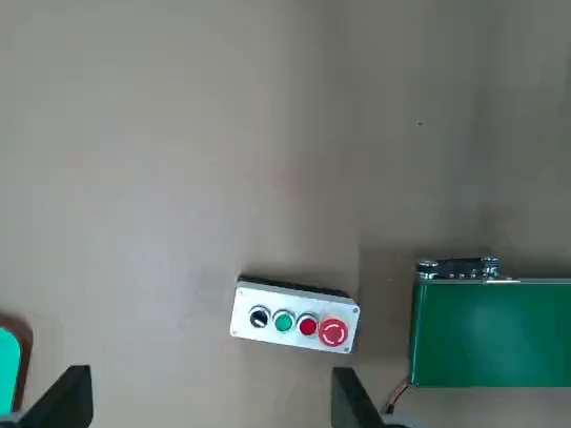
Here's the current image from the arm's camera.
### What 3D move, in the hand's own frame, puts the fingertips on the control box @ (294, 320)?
right by 8.1 cm, down by 10.6 cm and forward by 38.7 cm

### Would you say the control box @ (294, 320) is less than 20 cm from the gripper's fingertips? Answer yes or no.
no

